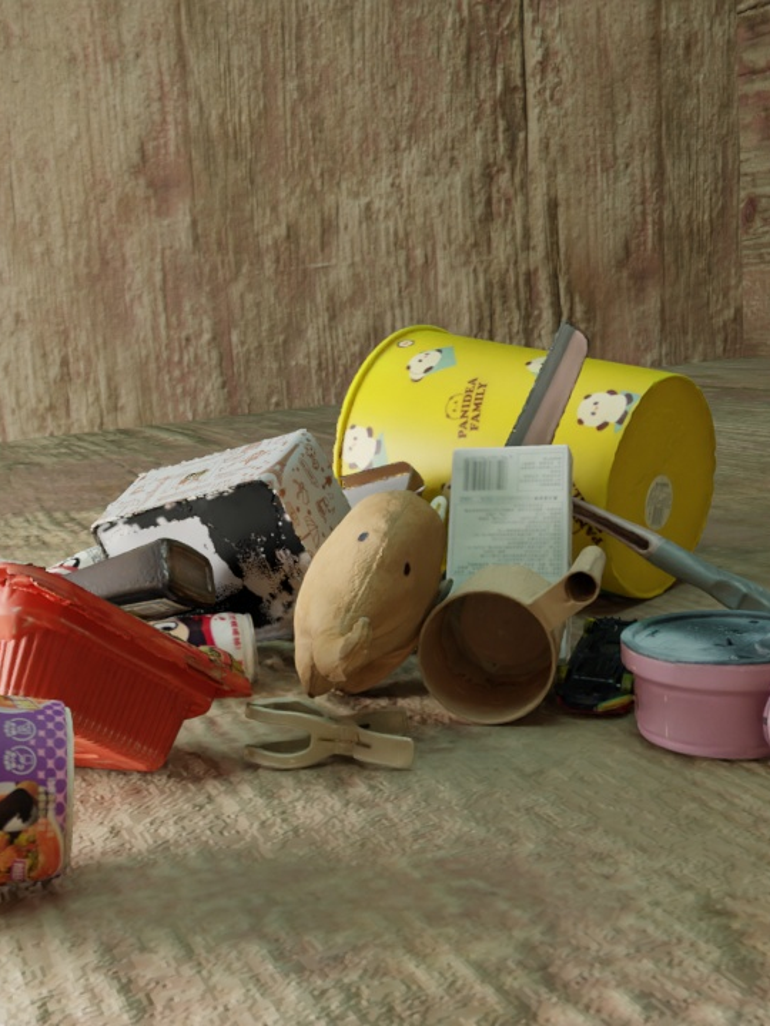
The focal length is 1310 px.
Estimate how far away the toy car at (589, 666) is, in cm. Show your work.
Edge pixels: (597, 617), (597, 716)
Physical size ~ 6.3 cm
Apparent size = 716 - 617 = 99 px
Distance = focal length * physical size / apparent size = 1310 * 6.3 / 99 = 83.4 cm
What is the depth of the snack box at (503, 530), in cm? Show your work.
Edge pixels: (550, 444), (550, 584)
Physical size ~ 9.9 cm
Apparent size = 584 - 444 = 140 px
Distance = focal length * physical size / apparent size = 1310 * 9.9 / 140 = 92.6 cm
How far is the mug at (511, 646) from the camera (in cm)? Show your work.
Edge pixels: (588, 546), (498, 724)
Physical size ~ 12.6 cm
Apparent size = sqrt((588 - 498)**2 + (724 - 546)**2) = 199 px
Distance = focal length * physical size / apparent size = 1310 * 12.6 / 199 = 82.9 cm
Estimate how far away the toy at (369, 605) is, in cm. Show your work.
Edge pixels: (411, 491), (317, 696)
Physical size ~ 13.8 cm
Apparent size = sqrt((411 - 317)**2 + (696 - 491)**2) = 226 px
Distance = focal length * physical size / apparent size = 1310 * 13.8 / 226 = 80.0 cm
